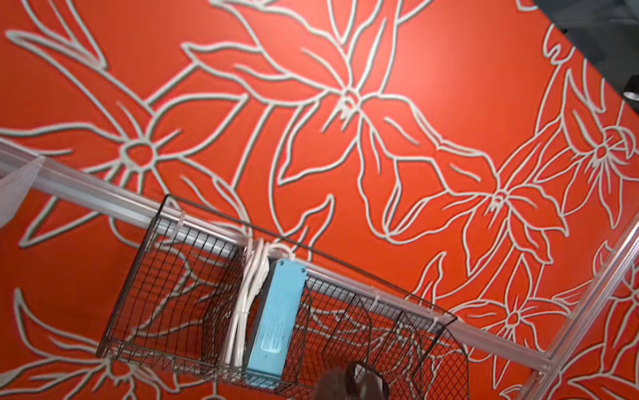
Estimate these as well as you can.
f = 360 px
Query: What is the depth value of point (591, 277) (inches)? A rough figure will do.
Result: about 32 inches
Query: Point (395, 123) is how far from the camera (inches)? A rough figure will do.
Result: about 23 inches
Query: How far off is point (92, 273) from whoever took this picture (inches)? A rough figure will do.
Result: about 22 inches
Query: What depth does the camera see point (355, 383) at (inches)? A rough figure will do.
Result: about 23 inches
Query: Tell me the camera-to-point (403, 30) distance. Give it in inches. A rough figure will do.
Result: about 21 inches
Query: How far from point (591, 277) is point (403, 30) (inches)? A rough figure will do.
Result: about 29 inches
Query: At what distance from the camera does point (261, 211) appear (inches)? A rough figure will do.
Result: about 23 inches
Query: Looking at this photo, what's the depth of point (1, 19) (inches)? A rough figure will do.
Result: about 17 inches
